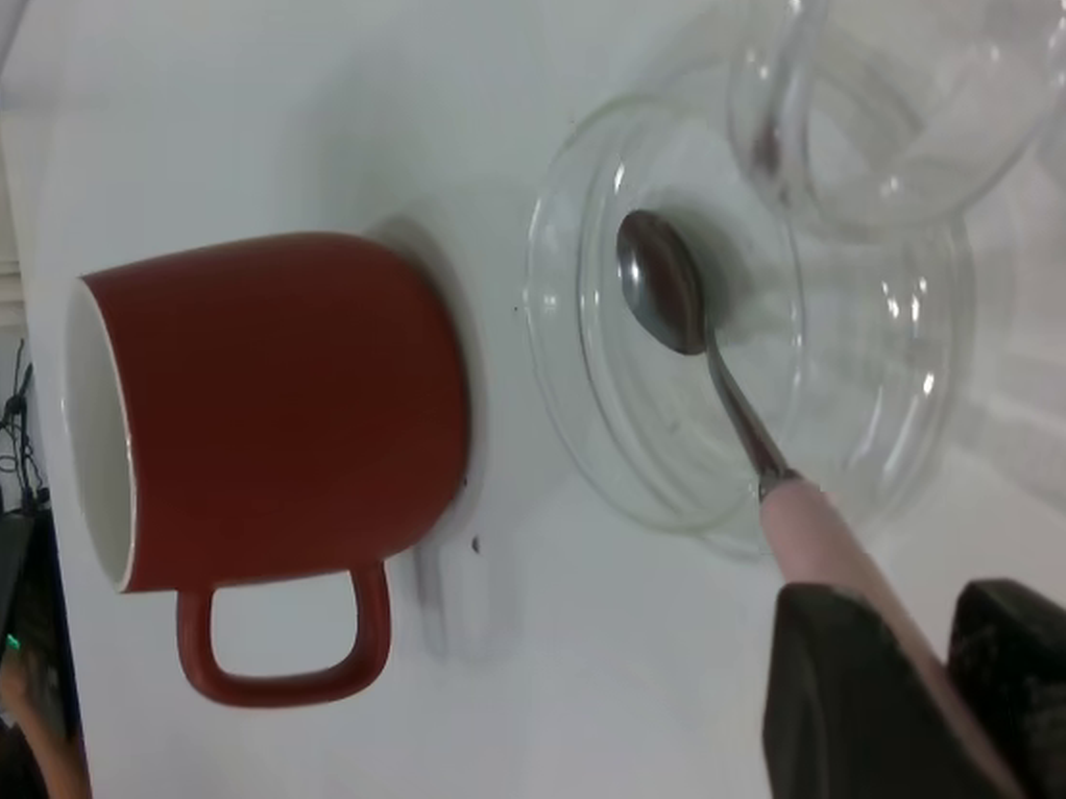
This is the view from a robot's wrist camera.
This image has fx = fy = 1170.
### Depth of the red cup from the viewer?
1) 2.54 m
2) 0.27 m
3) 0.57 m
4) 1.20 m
2

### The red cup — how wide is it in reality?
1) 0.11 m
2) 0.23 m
1

